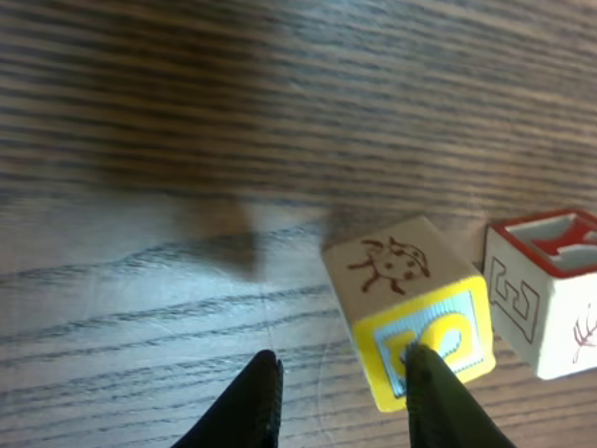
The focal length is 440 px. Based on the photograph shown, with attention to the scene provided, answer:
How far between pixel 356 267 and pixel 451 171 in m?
0.035

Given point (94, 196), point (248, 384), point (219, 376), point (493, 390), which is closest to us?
point (248, 384)

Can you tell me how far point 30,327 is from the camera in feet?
0.361

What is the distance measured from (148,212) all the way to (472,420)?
0.256 ft

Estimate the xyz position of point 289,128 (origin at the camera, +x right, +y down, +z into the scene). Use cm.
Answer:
(-0.2, -2.1, 9.8)

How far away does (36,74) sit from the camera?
8.7 centimetres

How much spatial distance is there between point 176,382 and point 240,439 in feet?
0.217

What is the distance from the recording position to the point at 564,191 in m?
0.116

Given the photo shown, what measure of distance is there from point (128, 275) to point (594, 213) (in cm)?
13.0

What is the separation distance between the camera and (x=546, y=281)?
0.093 metres

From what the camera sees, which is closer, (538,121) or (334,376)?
(538,121)

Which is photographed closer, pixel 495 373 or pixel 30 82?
pixel 30 82

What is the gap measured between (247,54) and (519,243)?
79mm

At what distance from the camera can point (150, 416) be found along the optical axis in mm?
128

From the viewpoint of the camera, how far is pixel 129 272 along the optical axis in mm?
107

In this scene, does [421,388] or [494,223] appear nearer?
[421,388]

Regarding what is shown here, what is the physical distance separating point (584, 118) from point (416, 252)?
0.059 meters

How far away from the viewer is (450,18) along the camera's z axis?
3.63 inches

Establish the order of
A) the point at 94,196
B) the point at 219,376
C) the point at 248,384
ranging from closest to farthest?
the point at 248,384 → the point at 94,196 → the point at 219,376

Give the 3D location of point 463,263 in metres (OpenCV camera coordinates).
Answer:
(0.036, 0.009, 0.091)

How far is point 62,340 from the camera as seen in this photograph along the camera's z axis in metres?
0.112

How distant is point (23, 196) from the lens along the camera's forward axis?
0.316 ft

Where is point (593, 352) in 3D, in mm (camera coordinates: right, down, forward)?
(73, 32, 101)
